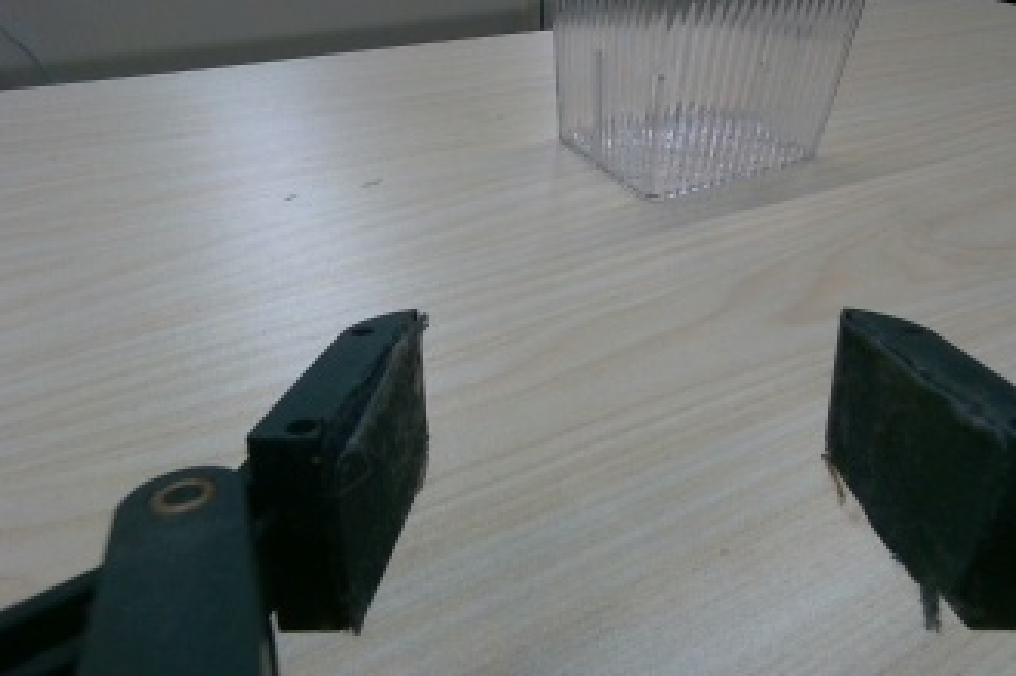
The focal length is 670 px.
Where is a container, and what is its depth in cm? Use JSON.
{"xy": [702, 20], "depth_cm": 23.3}
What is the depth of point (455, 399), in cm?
17.8
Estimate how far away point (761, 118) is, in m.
0.277
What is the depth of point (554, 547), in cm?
14.3
